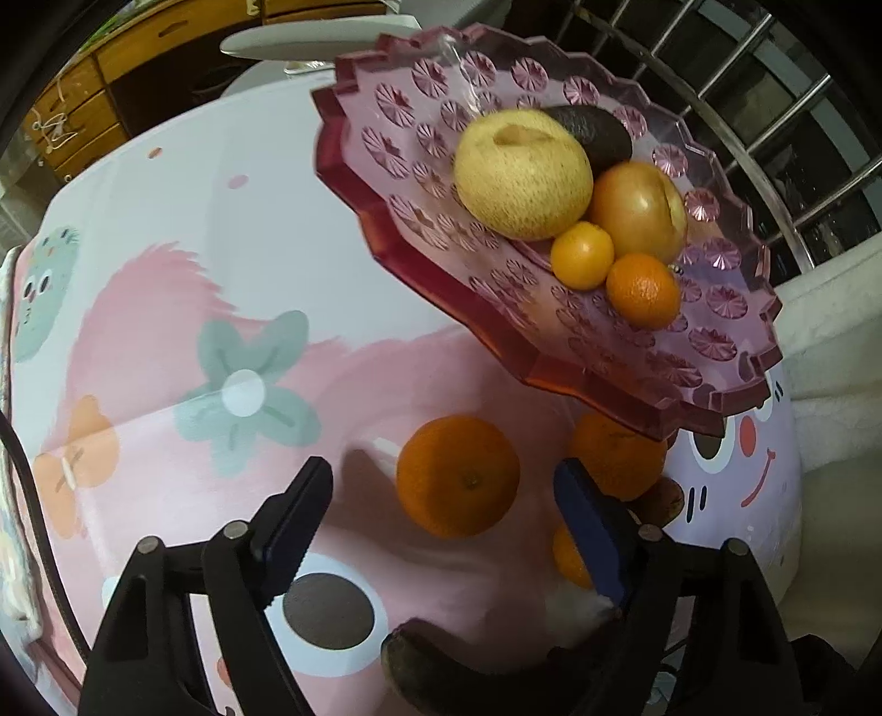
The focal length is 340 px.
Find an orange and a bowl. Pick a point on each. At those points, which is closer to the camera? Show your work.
Orange: at (457, 473), depth ≈ 10.6 cm
Bowl: at (399, 105), depth ≈ 13.2 cm
Compare the depths: 10.6 < 13.2
Closer: orange
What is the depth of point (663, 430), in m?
0.08
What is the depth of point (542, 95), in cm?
17.5
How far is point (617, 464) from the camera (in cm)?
11.8
